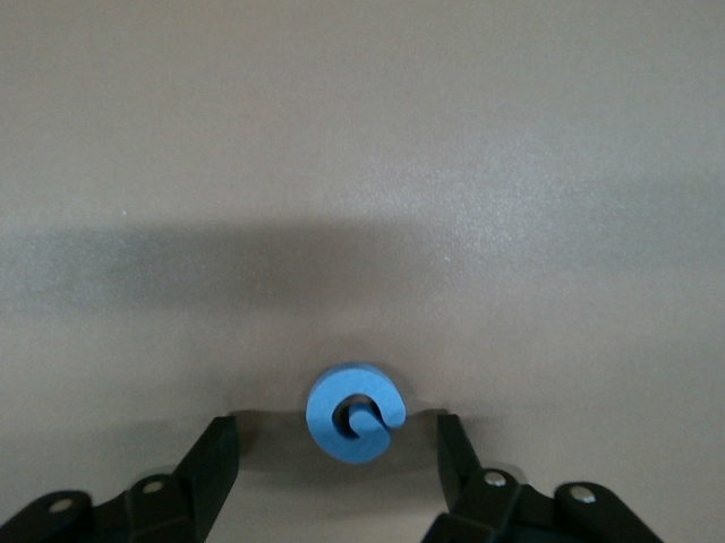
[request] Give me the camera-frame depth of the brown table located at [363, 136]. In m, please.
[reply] 0.144 metres
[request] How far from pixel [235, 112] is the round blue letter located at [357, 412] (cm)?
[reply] 10.6 centimetres
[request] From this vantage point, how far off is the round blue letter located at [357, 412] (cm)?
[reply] 14.3 centimetres
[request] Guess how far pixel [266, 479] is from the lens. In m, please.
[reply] 0.153 metres
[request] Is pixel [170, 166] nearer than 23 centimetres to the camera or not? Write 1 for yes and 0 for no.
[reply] 1
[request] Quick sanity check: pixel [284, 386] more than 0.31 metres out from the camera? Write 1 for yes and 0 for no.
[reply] 0
